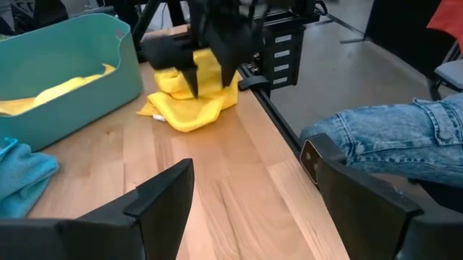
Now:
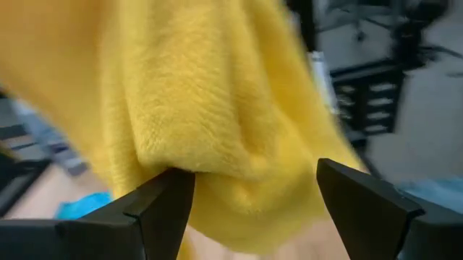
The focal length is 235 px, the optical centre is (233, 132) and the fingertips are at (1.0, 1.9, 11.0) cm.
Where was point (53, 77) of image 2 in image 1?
out of view
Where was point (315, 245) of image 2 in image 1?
[219, 181]
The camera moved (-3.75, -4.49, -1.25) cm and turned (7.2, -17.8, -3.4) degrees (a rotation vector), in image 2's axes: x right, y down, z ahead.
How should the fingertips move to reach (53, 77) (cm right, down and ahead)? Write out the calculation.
Same point in image 1: out of view, so can't triangulate
Depth by eye ≈ 12.9 cm
Right of the camera = (x − centre x) × depth / focal length = (53 − 233) × 12.9 / 235 = -9.9 cm
Down from the camera = (y − centre y) × depth / focal length = (77 − 132) × 12.9 / 235 = -3.0 cm
From the fingertips = (right, down, depth) − fingertips = (-9.9, -3.0, 12.9) − (1.0, 1.9, 11.0) = (-10.9, -4.9, 1.9) cm
Between the fingers? no
